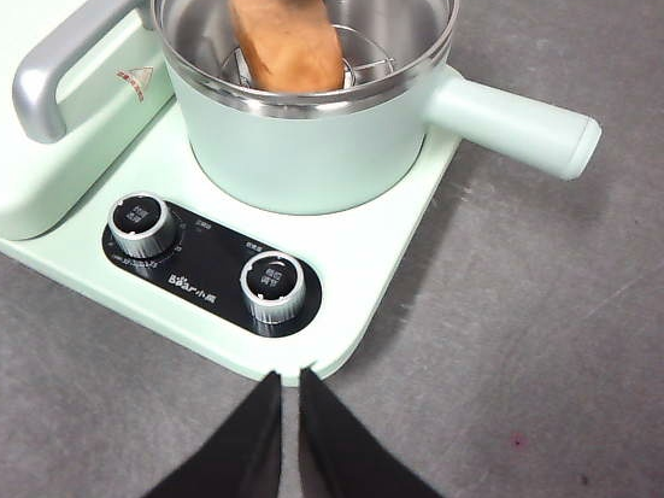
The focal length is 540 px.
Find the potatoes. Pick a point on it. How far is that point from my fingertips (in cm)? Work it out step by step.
Where the fingertips would meet: pixel (292, 388), depth ≈ 12.3 cm
Potatoes: pixel (286, 37), depth ≈ 28.2 cm
Ahead = object depth - fingertip depth = 28.2 - 12.3 = 15.9 cm
Right of the fingertips ≈ -0.2 cm
Down from the fingertips ≈ -14.3 cm
Distance = sqrt(ahead^2 + right^2 + down^2) = sqrt(15.9^2 + (-0.2)^2 + (-14.3)^2) = 21.4 cm
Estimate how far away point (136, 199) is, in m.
0.305
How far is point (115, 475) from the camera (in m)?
0.303
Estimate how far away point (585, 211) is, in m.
0.381
